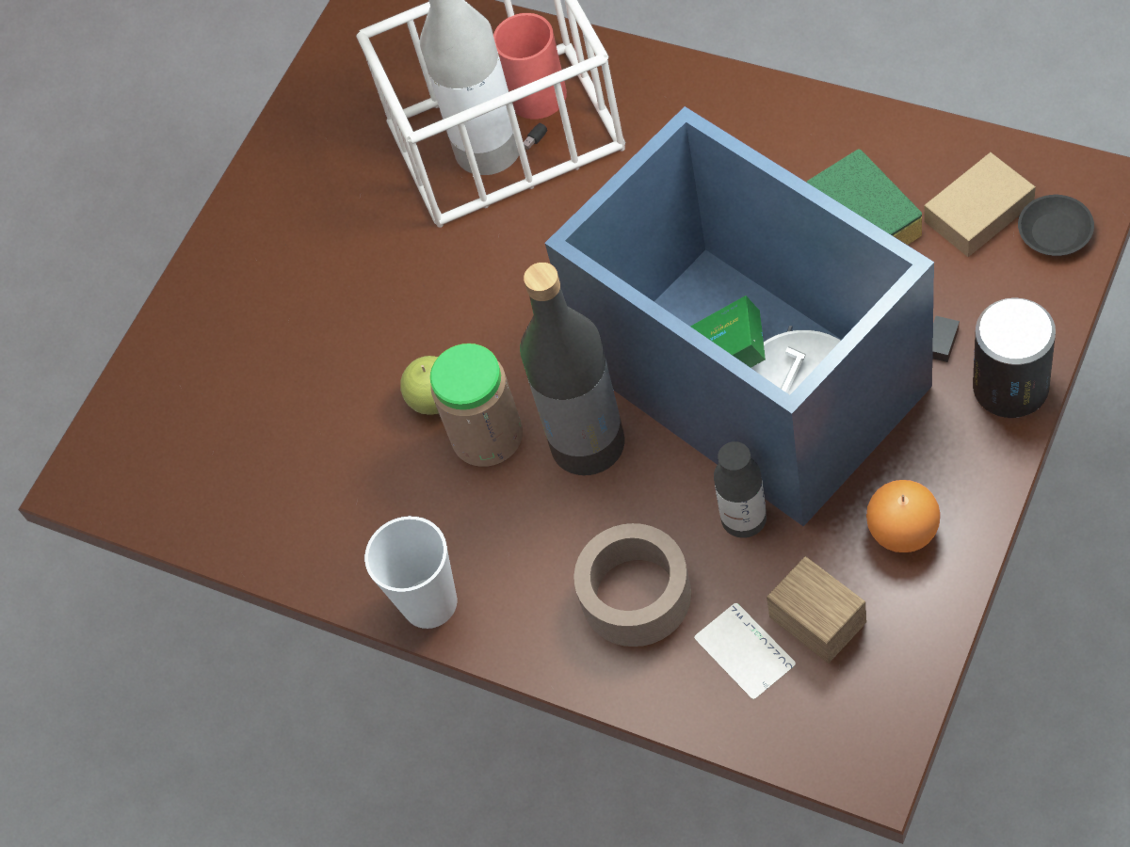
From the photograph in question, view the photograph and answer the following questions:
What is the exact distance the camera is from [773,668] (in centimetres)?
190.4

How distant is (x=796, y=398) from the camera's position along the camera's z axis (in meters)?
1.791

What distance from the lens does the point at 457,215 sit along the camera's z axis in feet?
7.246

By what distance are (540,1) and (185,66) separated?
596 millimetres

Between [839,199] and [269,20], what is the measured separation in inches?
61.05

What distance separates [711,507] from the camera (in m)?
1.998

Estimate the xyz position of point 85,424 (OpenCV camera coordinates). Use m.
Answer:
(-0.507, 0.001, 2.156)

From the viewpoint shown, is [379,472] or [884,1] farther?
[884,1]

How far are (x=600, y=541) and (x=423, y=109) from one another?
2.007ft

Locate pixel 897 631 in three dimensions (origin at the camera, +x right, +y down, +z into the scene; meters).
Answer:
(0.311, 0.195, 1.905)

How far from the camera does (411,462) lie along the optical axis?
2.074 metres

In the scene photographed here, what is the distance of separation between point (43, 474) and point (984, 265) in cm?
99.9

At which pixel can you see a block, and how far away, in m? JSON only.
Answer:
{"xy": [944, 337], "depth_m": 2.038}

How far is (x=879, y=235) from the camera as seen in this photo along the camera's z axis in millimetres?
1863

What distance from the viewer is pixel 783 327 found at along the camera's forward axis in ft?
6.841

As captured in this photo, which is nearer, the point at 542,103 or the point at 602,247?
the point at 602,247

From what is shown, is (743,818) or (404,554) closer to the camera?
(404,554)

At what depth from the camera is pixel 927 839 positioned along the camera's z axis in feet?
8.318

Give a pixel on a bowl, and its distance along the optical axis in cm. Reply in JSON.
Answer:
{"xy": [1056, 225], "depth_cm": 209.6}
